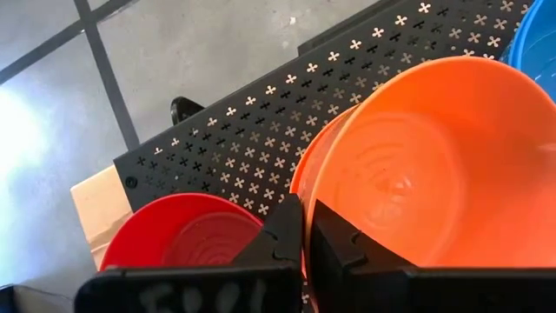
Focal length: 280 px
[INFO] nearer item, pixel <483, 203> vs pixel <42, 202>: pixel <483, 203>
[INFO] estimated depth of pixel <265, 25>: 122 centimeters
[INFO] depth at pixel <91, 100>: 141 centimeters
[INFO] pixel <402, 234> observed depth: 14 centimeters
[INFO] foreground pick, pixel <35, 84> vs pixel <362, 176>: pixel <362, 176>
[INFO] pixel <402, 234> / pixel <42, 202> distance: 186 centimeters
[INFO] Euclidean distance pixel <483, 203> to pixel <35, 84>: 201 centimeters
